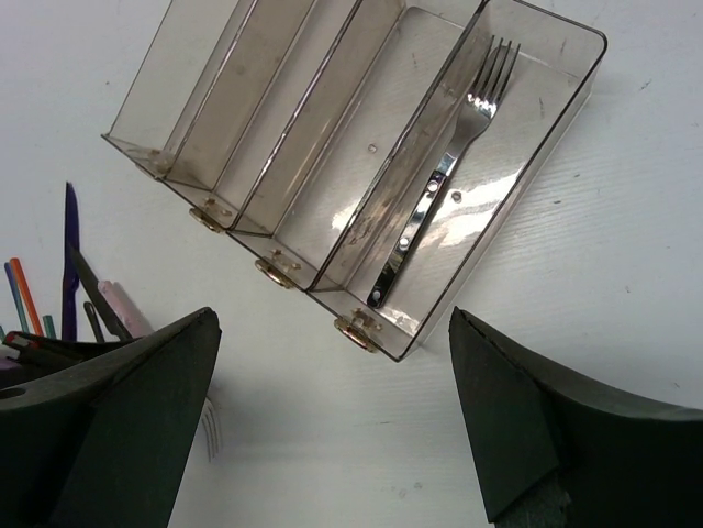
### From pixel (395, 285), how far is pixel (516, 191)? Answer in m.
about 0.111 m

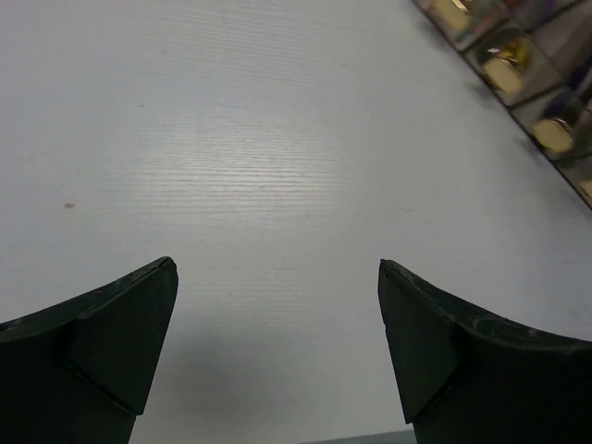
### From pixel (575, 289), how far is pixel (81, 248)? Answer in m.
about 0.496 m

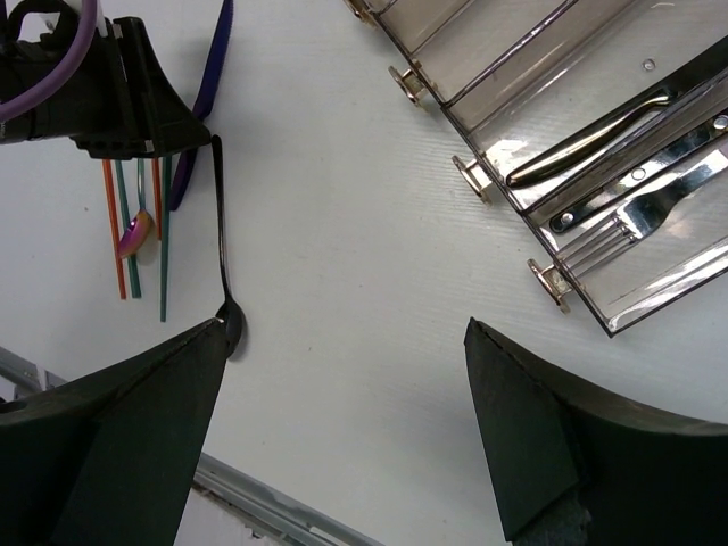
### From pixel (328, 39), how far is pixel (664, 379)? Answer in m.
about 0.351 m

